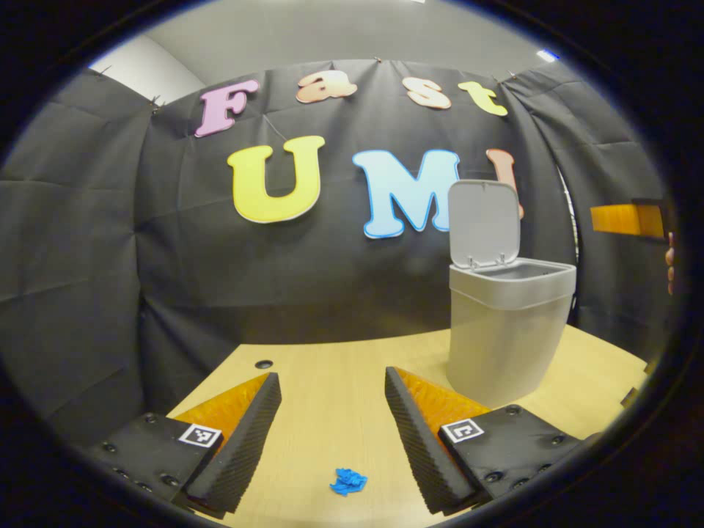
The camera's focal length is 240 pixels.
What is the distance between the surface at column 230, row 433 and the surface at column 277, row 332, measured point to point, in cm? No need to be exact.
Roughly 77 centimeters.

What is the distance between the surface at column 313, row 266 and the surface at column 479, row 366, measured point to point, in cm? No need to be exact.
Roughly 59 centimeters.

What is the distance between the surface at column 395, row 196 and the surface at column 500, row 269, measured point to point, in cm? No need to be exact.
Roughly 44 centimeters.

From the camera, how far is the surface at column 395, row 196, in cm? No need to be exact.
That's 76 centimeters.

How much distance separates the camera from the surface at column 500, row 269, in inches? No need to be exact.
The surface at column 500, row 269 sits about 20 inches away.

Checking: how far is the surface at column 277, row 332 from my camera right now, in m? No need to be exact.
The camera is 0.78 meters from the surface at column 277, row 332.

